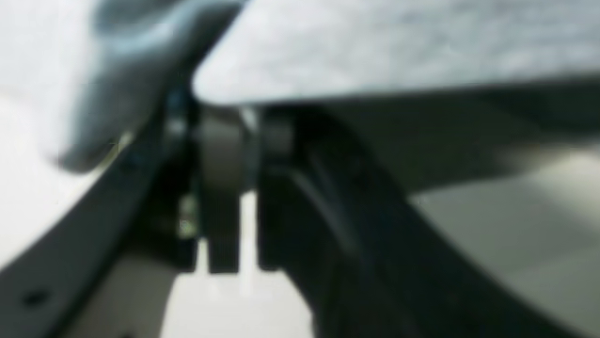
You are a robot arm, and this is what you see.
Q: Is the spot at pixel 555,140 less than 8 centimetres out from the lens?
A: no
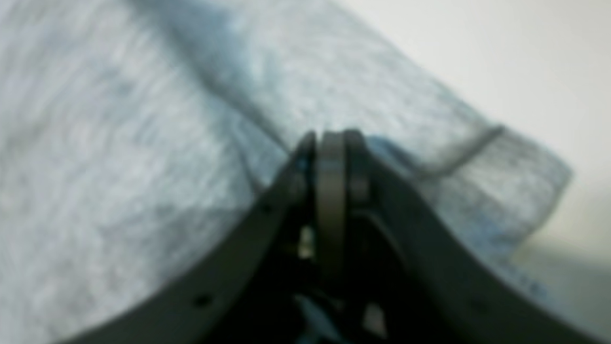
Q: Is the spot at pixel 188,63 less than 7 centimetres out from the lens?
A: no
